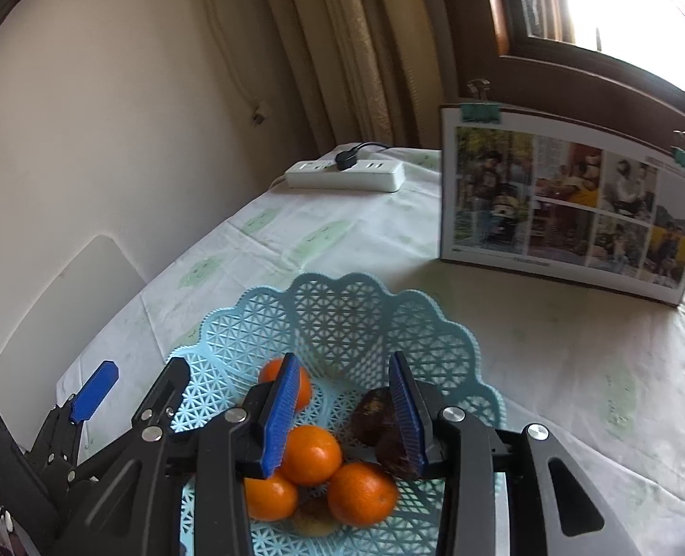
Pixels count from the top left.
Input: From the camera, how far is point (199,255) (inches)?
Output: ~14.9 in
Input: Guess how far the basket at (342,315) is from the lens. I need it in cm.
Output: ~20.7 cm
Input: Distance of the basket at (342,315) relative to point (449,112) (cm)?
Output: ~18.4 cm
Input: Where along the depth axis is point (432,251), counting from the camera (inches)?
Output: ~10.8 in
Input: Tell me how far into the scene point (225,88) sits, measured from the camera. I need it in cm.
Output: ~55.3 cm
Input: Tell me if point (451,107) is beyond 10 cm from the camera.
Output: yes
